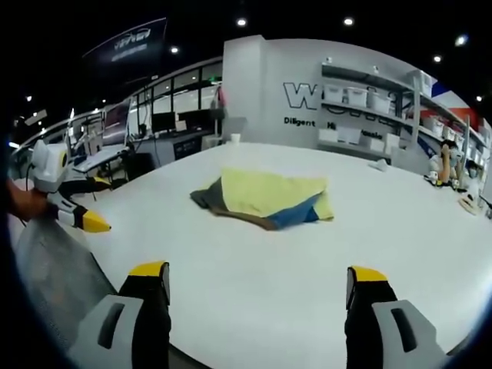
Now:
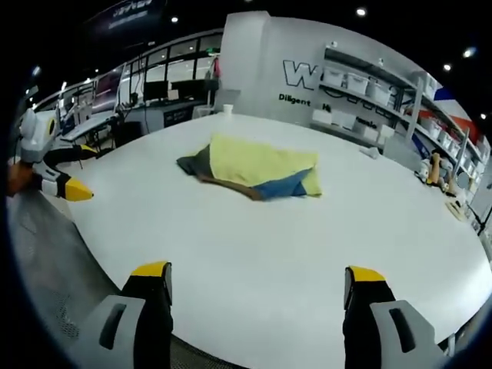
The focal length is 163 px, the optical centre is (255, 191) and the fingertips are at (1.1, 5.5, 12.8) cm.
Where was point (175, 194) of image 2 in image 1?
[191, 228]
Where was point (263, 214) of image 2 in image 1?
[277, 243]
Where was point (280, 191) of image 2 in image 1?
[293, 218]
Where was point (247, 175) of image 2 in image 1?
[259, 206]
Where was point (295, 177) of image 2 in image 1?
[307, 203]
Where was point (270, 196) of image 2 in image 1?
[284, 225]
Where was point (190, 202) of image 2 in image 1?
[206, 235]
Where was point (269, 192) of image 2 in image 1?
[283, 221]
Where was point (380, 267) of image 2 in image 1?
[386, 271]
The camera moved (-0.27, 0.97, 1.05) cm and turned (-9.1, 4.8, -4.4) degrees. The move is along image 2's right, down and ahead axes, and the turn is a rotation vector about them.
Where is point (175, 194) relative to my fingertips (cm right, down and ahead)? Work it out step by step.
In image 1: (191, 228)
Lens distortion: small
Corrected for the turn = (191, 228) rotated by (9.1, -4.8, 4.4) degrees = (174, 197)
Parallax in y = 197 - 194 = 3 px, too small to triangulate
Depth by eye ~ 28.9 cm
Right of the camera ~ -15.5 cm
Down from the camera ~ 0.6 cm
Offset = (right, down, depth) - fingertips = (-15.5, 0.6, 28.9) - (1.1, 5.5, 12.8) = (-16.6, -4.9, 16.1) cm
Between the fingers? no
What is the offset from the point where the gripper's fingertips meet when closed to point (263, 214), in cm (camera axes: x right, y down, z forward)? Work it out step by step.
In image 1: (277, 243)
Lens distortion: small
Corrected for the turn = (277, 243) rotated by (9.1, -4.8, 4.4) degrees = (260, 216)
Parallax in x = 260 - 263 = -3 px, too small to triangulate
Depth by eye ~ 27.8 cm
Right of the camera = (x - centre x) * depth / focal length = (263 - 255) * 27.8 / 163 = 1.4 cm
Down from the camera = (y - centre y) * depth / focal length = (214 - 191) * 27.8 / 163 = 3.9 cm
Offset = (right, down, depth) - fingertips = (1.4, 3.9, 27.8) - (1.1, 5.5, 12.8) = (0.3, -1.6, 15.0) cm
Between the fingers? no
